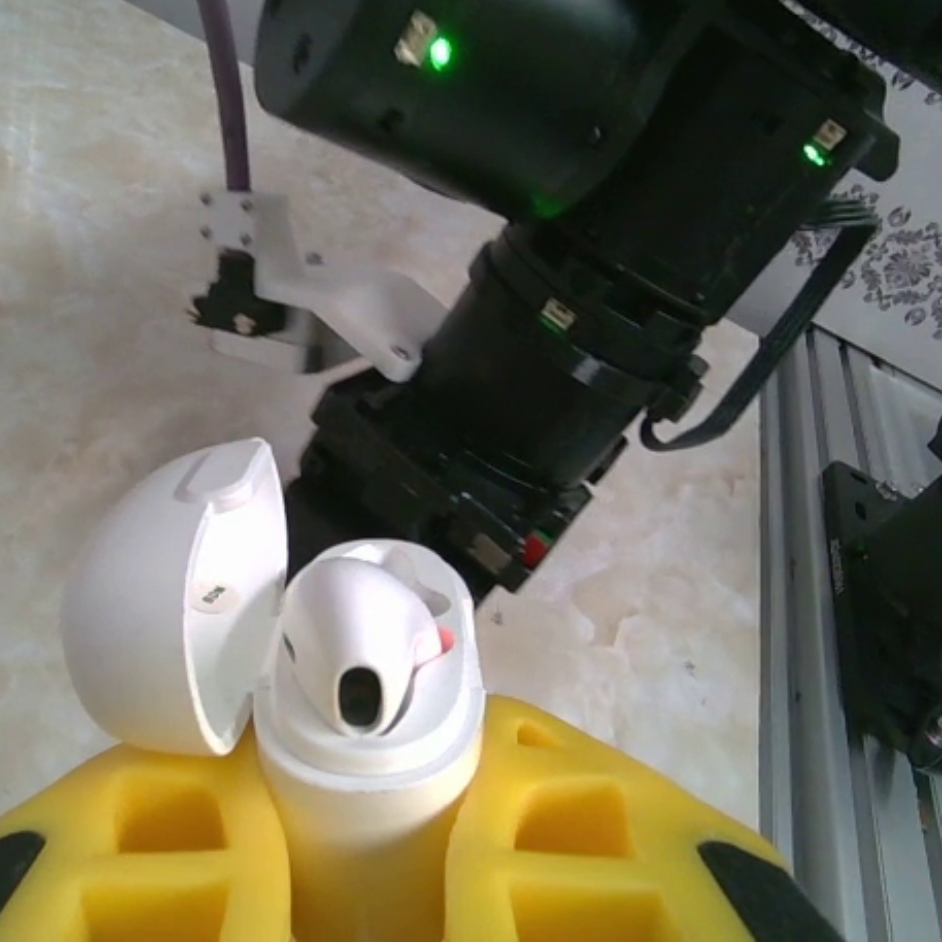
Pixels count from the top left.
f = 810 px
> Which half of the photo should I crop off to remove the lid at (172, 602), left or right?
left
> To drag the lid away from the small white plastic earbud at (359, 631), should I pull it rightward in the picture?
no
